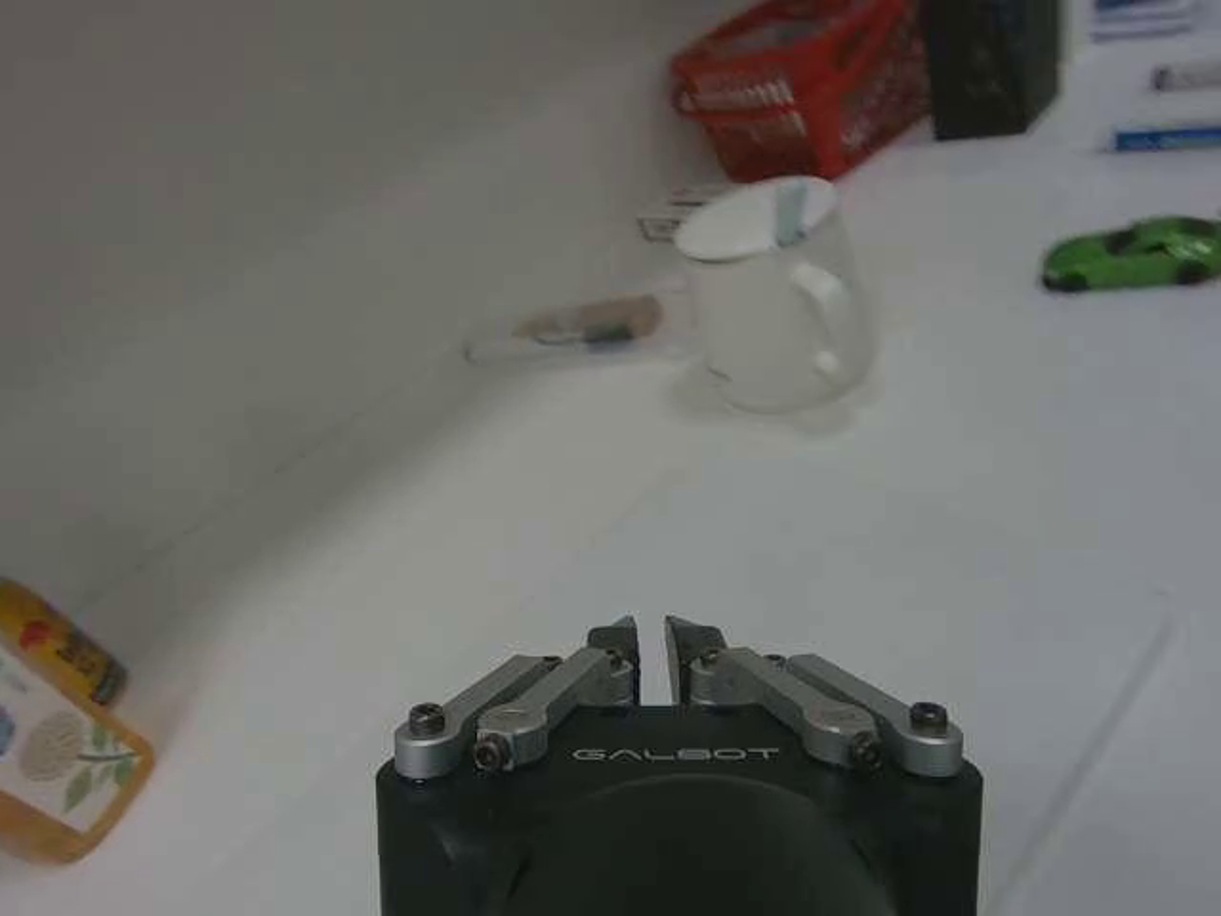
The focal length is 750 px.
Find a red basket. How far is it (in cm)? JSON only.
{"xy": [811, 83], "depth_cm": 55.9}
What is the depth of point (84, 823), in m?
0.327
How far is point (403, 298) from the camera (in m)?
0.586
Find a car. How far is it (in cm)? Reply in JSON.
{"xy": [1130, 252], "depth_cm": 37.3}
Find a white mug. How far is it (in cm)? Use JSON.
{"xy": [773, 292], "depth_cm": 36.0}
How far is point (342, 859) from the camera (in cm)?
27.6
